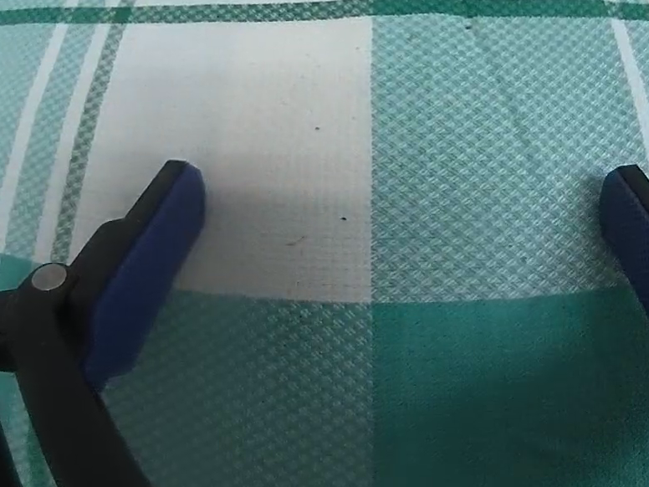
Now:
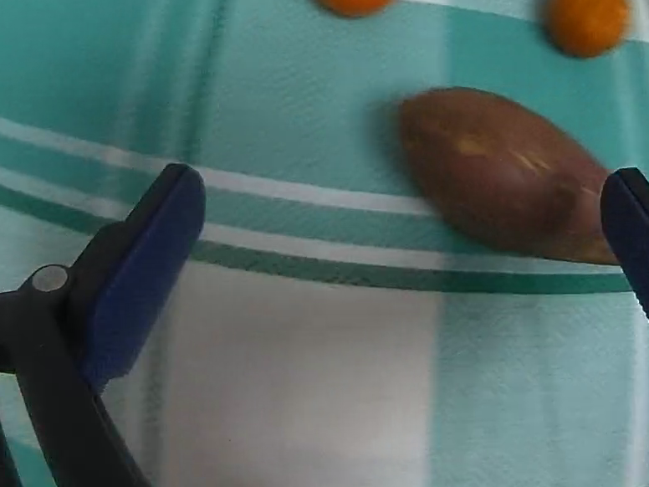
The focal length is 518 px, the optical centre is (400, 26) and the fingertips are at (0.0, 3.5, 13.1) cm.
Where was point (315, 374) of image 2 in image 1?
[242, 100]
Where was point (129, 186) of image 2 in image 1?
out of view
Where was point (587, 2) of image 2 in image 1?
out of view
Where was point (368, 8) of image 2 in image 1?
out of view
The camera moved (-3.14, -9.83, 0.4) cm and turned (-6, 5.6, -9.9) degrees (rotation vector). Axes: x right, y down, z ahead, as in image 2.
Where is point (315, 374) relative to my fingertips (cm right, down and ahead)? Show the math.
Same point in image 1: (242, 100)
Lens distortion: too large to triangulate
Depth by eye ≈ 12.0 cm
Right of the camera ≈ -2.4 cm
Down from the camera ≈ 9.7 cm
From the fingertips = (right, down, depth) - fingertips = (-2.4, 9.7, 12.0) - (0.0, 3.5, 13.1) = (-2.4, 6.2, -1.1) cm
Would closing now pinch that exact spot? no
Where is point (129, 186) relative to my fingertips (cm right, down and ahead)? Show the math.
Same point in image 1: out of view, so can't triangulate
Depth by eye ≈ 13.6 cm
Right of the camera ≈ -8.2 cm
Down from the camera ≈ 4.8 cm
From the fingertips = (right, down, depth) - fingertips = (-8.2, 4.8, 13.6) - (0.0, 3.5, 13.1) = (-8.2, 1.3, 0.5) cm
Would closing now pinch that exact spot? no
